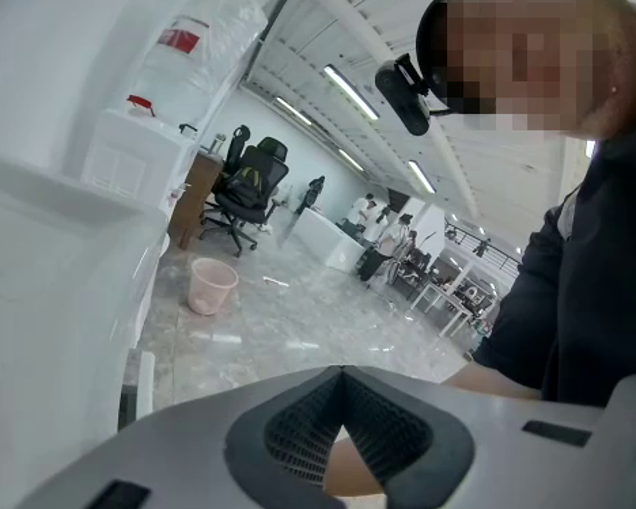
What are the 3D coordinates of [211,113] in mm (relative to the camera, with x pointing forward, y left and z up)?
(3776, 2343, 3064)

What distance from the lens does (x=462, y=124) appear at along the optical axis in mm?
2231

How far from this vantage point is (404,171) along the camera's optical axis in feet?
16.337

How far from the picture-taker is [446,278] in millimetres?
4462

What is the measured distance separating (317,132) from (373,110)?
274.2cm

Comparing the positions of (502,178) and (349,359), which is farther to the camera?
(502,178)

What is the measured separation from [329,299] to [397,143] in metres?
4.020

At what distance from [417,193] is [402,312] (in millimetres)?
3611

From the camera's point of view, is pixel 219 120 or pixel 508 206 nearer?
pixel 508 206

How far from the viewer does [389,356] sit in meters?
1.876

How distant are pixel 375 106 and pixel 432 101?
4.544 ft

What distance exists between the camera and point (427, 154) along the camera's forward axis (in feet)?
12.265

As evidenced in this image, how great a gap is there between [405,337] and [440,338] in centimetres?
170.8

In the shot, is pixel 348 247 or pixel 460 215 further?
pixel 460 215

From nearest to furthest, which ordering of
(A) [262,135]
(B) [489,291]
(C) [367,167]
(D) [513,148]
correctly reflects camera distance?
1. (D) [513,148]
2. (B) [489,291]
3. (A) [262,135]
4. (C) [367,167]

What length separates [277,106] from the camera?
492.7cm

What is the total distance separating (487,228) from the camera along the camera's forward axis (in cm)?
404.6

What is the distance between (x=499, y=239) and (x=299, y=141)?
587.3 centimetres

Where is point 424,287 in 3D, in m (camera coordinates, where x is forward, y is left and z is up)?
(4.491, -2.578, -0.773)

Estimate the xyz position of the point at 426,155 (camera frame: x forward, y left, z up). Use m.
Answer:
(3.860, -2.286, 2.203)

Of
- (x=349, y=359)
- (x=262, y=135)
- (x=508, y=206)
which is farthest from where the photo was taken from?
(x=262, y=135)

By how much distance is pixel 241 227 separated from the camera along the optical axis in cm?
278.0

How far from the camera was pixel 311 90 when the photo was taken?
406.8cm
